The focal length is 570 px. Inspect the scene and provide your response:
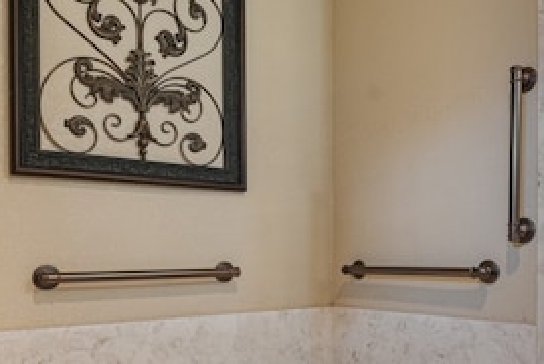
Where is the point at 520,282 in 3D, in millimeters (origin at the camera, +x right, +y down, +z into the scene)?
(740, 298, 1593)

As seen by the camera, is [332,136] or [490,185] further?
[332,136]

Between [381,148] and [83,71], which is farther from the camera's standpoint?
[381,148]

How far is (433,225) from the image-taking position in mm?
1887

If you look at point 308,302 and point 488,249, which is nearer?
point 488,249

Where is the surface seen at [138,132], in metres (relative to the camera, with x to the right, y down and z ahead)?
(-0.41, -0.15, 1.85)

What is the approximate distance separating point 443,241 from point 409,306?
0.92 ft

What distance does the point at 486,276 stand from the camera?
1.66 m

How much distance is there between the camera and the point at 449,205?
72.5 inches

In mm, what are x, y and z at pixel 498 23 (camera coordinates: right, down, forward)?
(706, -486, 1735)

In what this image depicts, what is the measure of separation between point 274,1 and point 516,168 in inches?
44.9

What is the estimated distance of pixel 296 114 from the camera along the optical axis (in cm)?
225

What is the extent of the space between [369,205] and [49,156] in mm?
1111

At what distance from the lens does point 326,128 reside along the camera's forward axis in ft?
7.64

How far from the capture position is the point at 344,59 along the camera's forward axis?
90.9 inches

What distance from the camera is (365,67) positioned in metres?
2.21

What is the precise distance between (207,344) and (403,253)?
0.76 m

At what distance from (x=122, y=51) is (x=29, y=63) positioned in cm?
28

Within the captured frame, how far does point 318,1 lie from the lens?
93.0 inches

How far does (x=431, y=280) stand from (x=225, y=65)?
1036 mm

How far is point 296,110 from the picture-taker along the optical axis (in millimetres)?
2248
